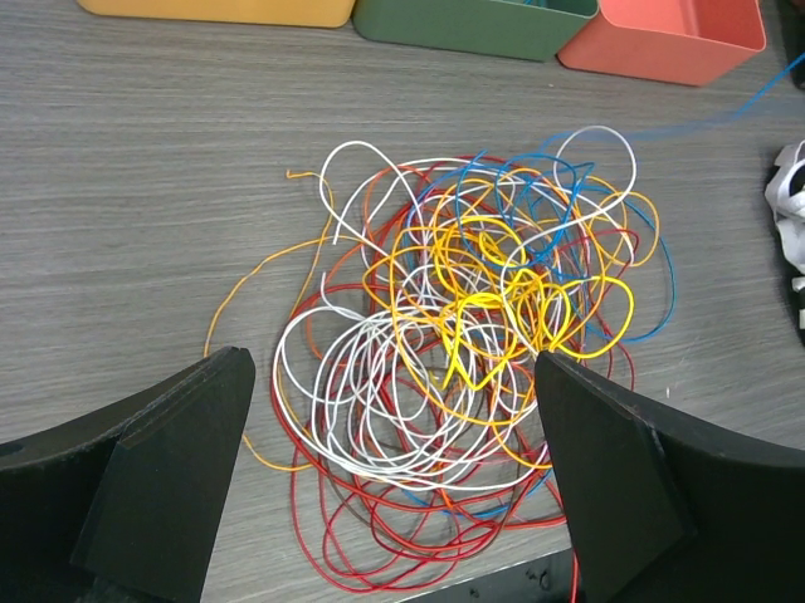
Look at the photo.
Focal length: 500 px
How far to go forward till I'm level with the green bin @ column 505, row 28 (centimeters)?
31.4cm.
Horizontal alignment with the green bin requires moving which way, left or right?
Right.
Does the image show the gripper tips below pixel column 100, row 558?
No.
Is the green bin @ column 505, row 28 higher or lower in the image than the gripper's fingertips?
Higher.
